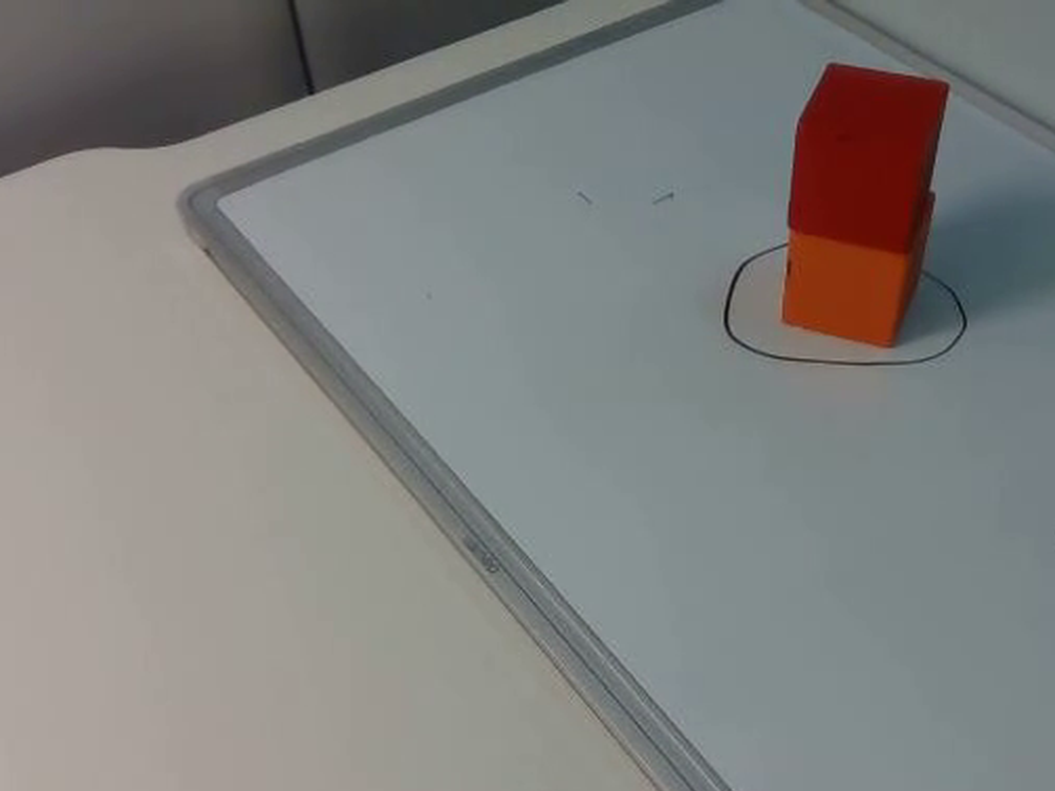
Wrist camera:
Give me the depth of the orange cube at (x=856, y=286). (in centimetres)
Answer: 54.5 centimetres.
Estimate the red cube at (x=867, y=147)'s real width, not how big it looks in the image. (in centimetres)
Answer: 5.3 centimetres.
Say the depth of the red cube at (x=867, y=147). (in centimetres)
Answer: 49.9 centimetres.
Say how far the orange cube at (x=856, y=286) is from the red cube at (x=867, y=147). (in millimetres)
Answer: 64 millimetres.
